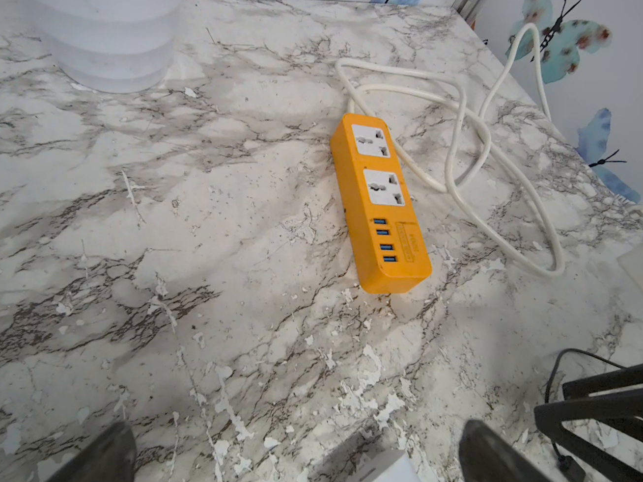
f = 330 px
Which direction and how far sideways to align the fingertips with the power strip seen at column 390, row 254? Answer in a sentence.
The lateral shift required before the jaws line up with the power strip seen at column 390, row 254 is 7.6 centimetres right.
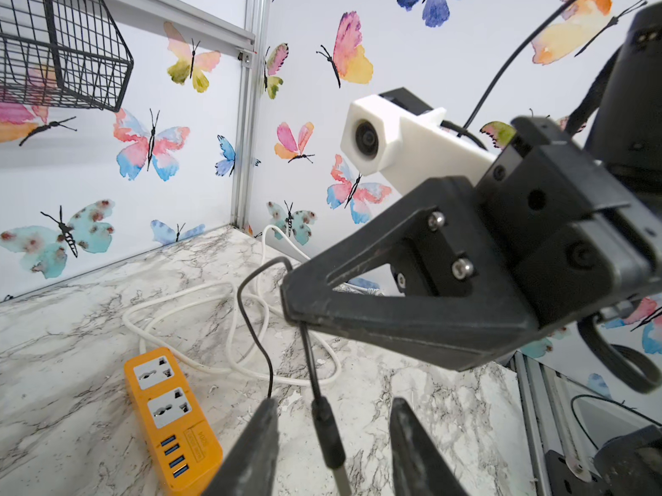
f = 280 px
Which direction and how far sideways to align the fingertips with the power strip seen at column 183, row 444? Answer in a sentence.
The lateral shift required before the jaws line up with the power strip is 14.1 centimetres left.
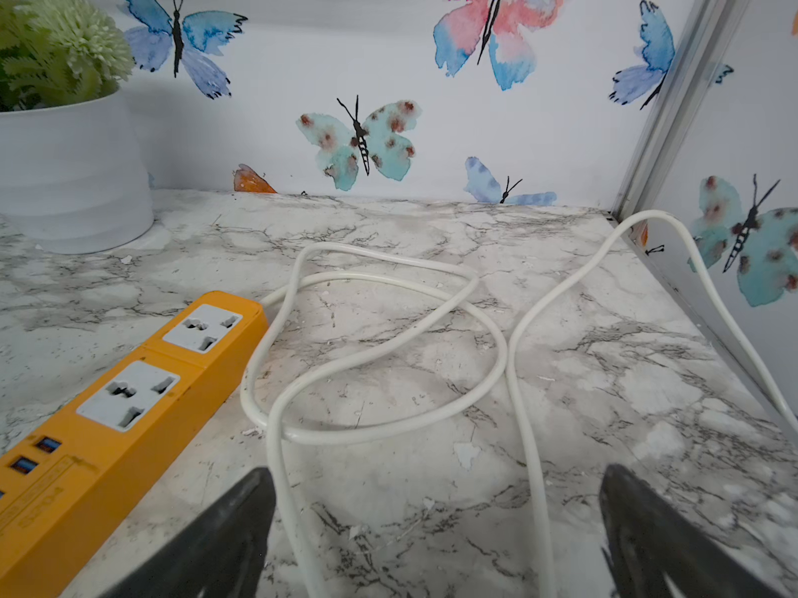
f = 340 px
Which direction and how far sideways to align the fingertips with the power strip seen at column 38, row 512? Answer in a sentence.
The lateral shift required before the jaws line up with the power strip seen at column 38, row 512 is 15.6 centimetres left.
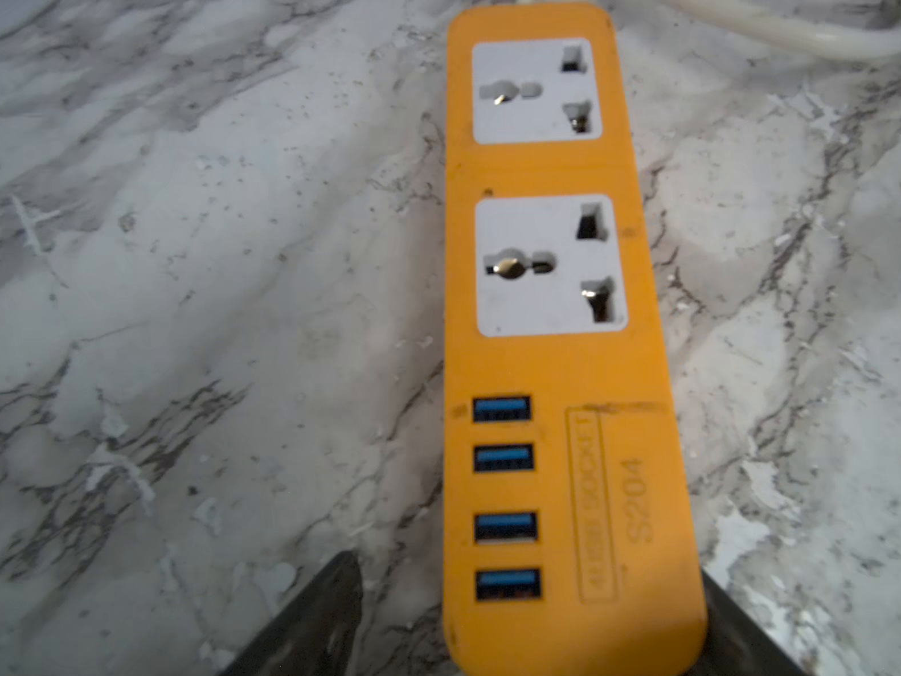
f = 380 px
Which direction and how far sideways to align the fingertips with the power strip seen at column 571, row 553? Answer in a sentence.
The lateral shift required before the jaws line up with the power strip is 1.2 centimetres right.
